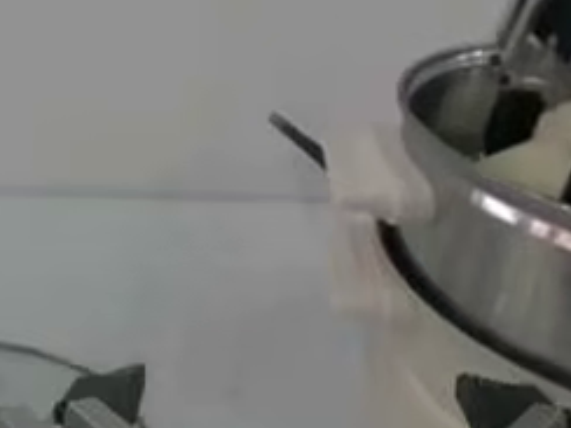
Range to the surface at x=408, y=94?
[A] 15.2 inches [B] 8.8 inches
A
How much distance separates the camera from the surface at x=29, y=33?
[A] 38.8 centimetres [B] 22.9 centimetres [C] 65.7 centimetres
C
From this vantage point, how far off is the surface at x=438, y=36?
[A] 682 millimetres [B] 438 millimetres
A
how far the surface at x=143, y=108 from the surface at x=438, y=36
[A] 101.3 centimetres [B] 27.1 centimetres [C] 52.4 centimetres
B
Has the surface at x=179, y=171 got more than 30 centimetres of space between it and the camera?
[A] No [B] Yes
B
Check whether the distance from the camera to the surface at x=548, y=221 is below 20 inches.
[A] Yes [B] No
A
